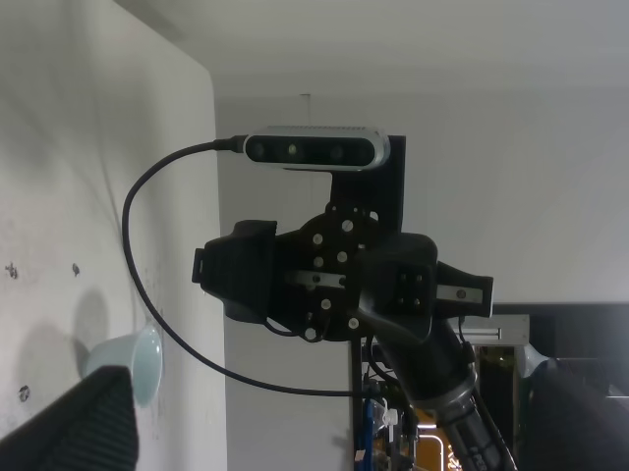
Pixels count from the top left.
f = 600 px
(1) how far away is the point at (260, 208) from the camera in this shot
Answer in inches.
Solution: The point at (260, 208) sits about 43 in away.
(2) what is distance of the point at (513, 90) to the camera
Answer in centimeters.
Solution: It's roughly 109 cm from the lens.
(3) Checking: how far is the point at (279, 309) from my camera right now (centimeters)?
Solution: 32 cm or so.
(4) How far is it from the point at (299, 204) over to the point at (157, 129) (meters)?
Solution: Somewhere around 0.51 m.
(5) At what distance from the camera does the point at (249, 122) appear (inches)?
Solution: The point at (249, 122) sits about 43 in away.
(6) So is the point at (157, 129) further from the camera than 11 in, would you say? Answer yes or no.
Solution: yes
